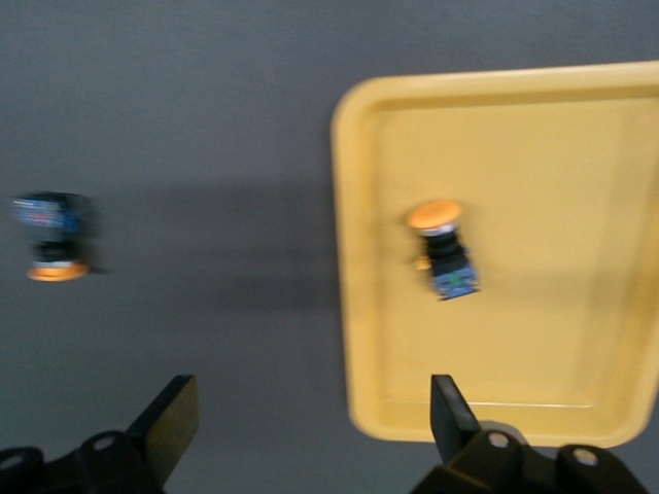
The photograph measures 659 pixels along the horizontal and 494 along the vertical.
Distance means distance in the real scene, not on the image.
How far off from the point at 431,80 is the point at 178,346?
349mm

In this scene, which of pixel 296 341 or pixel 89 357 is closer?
pixel 296 341

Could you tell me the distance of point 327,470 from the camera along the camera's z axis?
1.522 ft

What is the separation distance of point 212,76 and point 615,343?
1.361ft

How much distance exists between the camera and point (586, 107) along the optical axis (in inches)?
11.29

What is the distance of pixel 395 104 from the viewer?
287 millimetres

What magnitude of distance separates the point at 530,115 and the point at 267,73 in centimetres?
20.1

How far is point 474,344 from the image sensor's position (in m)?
0.373

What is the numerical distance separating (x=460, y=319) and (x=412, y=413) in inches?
4.52

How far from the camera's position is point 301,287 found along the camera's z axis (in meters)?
0.374

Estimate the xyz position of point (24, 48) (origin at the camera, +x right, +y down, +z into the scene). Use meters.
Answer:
(-0.248, -0.161, 0.319)

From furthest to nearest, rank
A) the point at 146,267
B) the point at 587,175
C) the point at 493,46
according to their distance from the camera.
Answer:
the point at 146,267 → the point at 587,175 → the point at 493,46

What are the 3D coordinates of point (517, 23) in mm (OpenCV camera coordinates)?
(128, -157, 274)

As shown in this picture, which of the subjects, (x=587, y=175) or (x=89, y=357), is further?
(x=89, y=357)

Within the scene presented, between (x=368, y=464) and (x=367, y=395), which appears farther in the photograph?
(x=368, y=464)

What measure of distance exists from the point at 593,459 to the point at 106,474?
11.3 centimetres

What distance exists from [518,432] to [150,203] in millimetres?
406

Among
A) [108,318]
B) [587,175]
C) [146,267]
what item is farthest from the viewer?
[108,318]

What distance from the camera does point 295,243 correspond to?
0.357m

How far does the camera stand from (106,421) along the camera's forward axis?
47.5 centimetres

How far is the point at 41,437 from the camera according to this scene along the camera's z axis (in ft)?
1.635

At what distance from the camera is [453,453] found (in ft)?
0.385

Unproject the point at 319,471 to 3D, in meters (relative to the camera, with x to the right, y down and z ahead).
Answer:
(-0.015, 0.263, 0.466)
